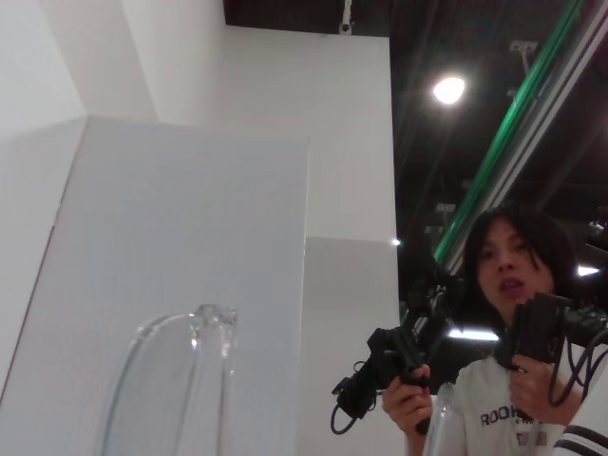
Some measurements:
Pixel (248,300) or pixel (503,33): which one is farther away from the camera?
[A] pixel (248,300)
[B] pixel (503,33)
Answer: B
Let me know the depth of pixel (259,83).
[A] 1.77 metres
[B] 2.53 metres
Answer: B
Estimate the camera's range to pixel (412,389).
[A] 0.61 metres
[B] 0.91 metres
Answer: B
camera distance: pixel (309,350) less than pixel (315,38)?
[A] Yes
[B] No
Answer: A
